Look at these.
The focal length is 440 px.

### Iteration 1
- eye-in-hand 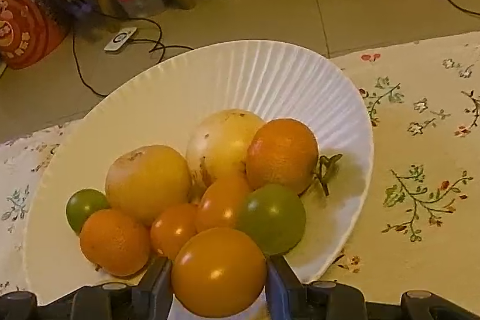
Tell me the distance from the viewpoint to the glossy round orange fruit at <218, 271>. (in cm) 13.5
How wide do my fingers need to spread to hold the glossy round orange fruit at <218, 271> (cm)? 3.1

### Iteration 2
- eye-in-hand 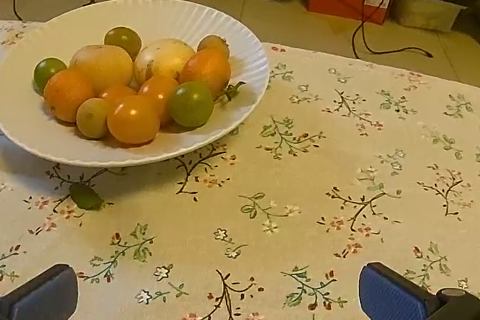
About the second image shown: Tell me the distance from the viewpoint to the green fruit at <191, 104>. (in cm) 27.4
